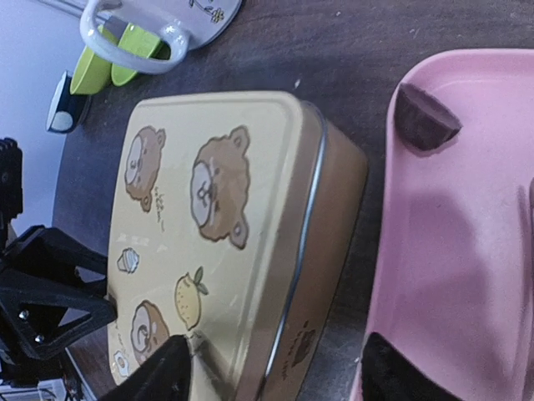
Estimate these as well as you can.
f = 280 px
(1) If this photo were cut into a left photo and a right photo, which one, left or right, would the yellow-green bowl at (92, 77) mostly be missing from?
Solution: right
(2) If one arm comes in from the left edge of the photo and another from the right, which arm is farther from the yellow-green bowl at (92, 77), left or right?
Solution: right
(3) Would panning the wrist camera slightly left bring the pink tray at (451, 304) nearer the image centre?
Solution: no
